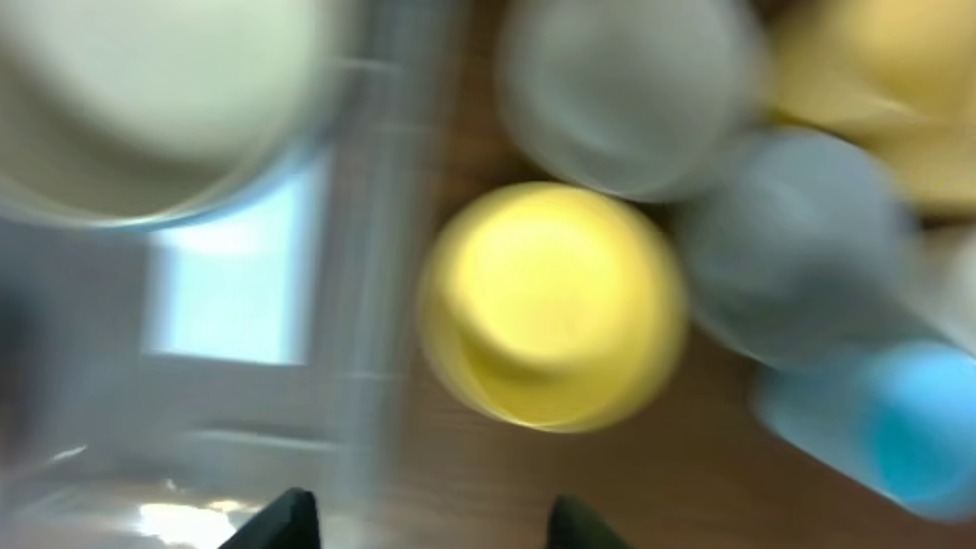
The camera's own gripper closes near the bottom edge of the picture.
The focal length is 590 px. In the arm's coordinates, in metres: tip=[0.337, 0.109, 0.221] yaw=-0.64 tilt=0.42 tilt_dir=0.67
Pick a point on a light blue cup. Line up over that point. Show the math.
Light blue cup: pixel (891, 410)
Where the gripper would land: (378, 377)
Error right in the image ≈ 0.280 m
Error up in the image ≈ -0.015 m
Image right, in the arm's axes = (cos(yaw), sin(yaw)) = (cos(-0.64), sin(-0.64)) = (0.802, -0.597)
Image up, in the arm's axes = (-sin(yaw), cos(yaw)) = (0.597, 0.802)
Move = error right × image right + error up × image up = 0.280 × (0.802, -0.597) + (-0.015) × (0.597, 0.802) = (0.216, -0.179) m
New position = tip + move = (0.337, 0.109) + (0.216, -0.179) = (0.553, -0.070) m
Length of the move = √(0.216² + (-0.179)²) = 0.281 m
Already lined up (within 0.02 m)? 0.281 ≥ 0.02, so no
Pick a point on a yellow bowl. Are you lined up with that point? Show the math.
Yellow bowl: pixel (549, 290)
Where the gripper would land: (378, 377)
Error right in the image ≈ 0.097 m
Error up in the image ≈ 0.049 m
Image right, in the arm's axes = (cos(yaw), sin(yaw)) = (cos(-0.64), sin(-0.64)) = (0.802, -0.597)
Image up, in the arm's axes = (-sin(yaw), cos(yaw)) = (0.597, 0.802)
Move = error right × image right + error up × image up = 0.097 × (0.802, -0.597) + 0.049 × (0.597, 0.802) = (0.107, -0.019) m
New position = tip + move = (0.337, 0.109) + (0.107, -0.019) = (0.444, 0.090) m
Length of the move = √(0.107² + (-0.019)²) = 0.109 m
Lined up (within 0.02 m)? 0.109 ≥ 0.02, so no
